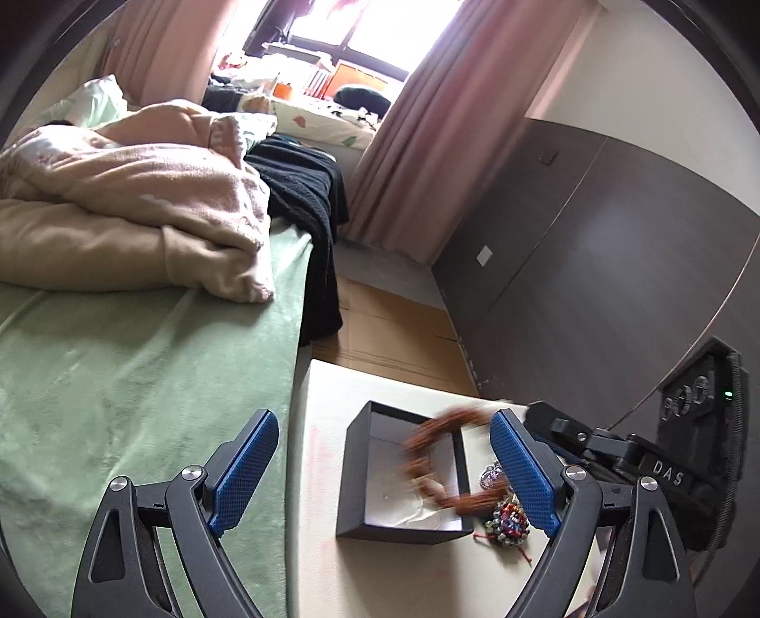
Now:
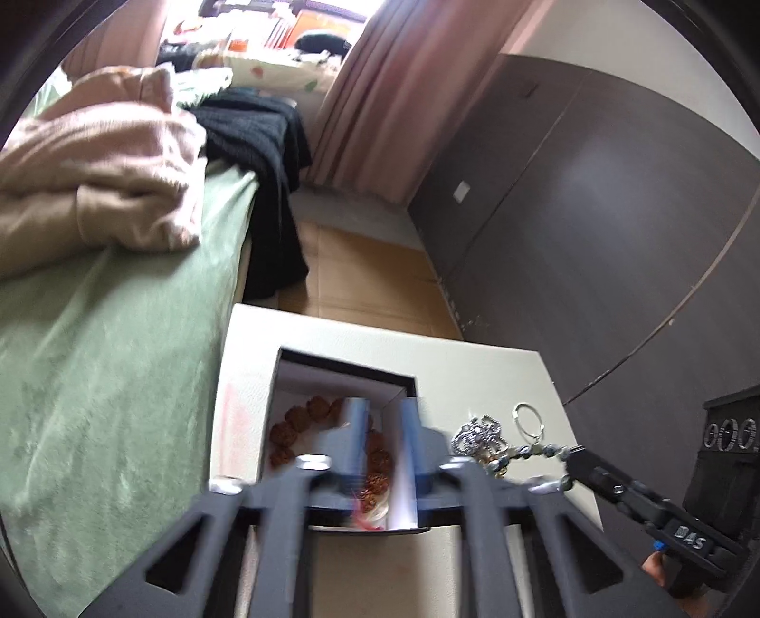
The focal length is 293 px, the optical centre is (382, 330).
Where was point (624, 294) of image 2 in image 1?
[628, 355]
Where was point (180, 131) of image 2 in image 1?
[252, 188]
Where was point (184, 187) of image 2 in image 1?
[261, 245]
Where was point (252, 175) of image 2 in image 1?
[309, 236]
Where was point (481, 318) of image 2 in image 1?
[497, 377]
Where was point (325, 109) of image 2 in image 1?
[362, 166]
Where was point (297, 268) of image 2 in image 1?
[334, 322]
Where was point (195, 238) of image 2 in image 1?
[271, 295]
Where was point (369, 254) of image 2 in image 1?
[396, 311]
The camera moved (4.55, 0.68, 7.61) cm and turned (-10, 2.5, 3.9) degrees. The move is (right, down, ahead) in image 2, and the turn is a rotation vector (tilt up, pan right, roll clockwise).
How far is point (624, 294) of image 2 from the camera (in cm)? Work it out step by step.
Match in image 1: (628, 355)
Lens distortion: too large to triangulate
Estimated depth ~ 54.2 cm
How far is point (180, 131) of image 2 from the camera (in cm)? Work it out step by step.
Match in image 1: (252, 188)
Lens distortion: too large to triangulate
Estimated depth ~ 27.5 cm
